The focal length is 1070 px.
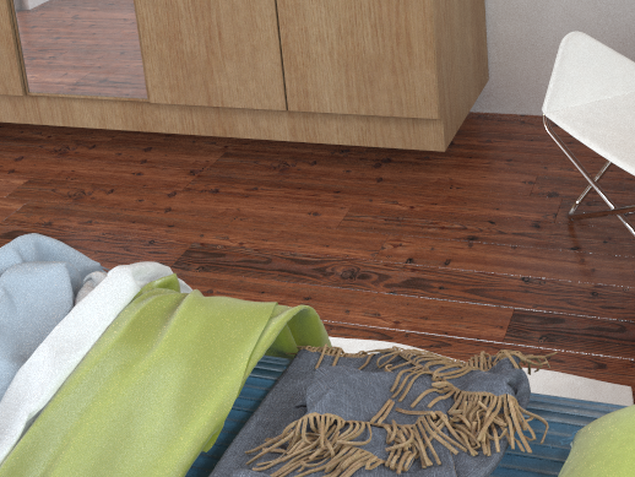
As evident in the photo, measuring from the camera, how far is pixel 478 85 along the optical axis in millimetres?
3232

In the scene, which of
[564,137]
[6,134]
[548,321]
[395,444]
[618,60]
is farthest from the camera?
[6,134]

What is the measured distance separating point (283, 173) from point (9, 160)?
0.93m

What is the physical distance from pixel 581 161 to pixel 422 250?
650mm

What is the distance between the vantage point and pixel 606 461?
4.31 ft

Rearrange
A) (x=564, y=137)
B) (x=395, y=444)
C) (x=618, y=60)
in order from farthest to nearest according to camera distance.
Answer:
1. (x=564, y=137)
2. (x=618, y=60)
3. (x=395, y=444)

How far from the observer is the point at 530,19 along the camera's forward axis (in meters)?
3.22

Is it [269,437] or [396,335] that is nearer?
[269,437]

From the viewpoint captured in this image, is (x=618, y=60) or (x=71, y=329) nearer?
(x=71, y=329)

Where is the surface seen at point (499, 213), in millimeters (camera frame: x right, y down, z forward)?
(474, -64, 2829)

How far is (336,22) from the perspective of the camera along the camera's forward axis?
2808 mm

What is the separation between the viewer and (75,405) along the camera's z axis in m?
1.64

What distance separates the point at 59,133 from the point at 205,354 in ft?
6.91

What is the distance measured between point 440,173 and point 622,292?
2.50 feet

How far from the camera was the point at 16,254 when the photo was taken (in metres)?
2.02

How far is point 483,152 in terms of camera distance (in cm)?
317

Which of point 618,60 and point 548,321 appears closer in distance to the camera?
point 548,321

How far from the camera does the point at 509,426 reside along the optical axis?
1519mm

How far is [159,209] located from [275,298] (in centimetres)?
62

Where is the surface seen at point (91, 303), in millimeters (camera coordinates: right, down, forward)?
(-367, 99, 1828)

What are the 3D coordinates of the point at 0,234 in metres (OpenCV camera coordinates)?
(-0.86, -0.02, 3.01)

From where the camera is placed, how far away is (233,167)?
10.7 ft

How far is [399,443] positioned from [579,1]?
6.54 ft
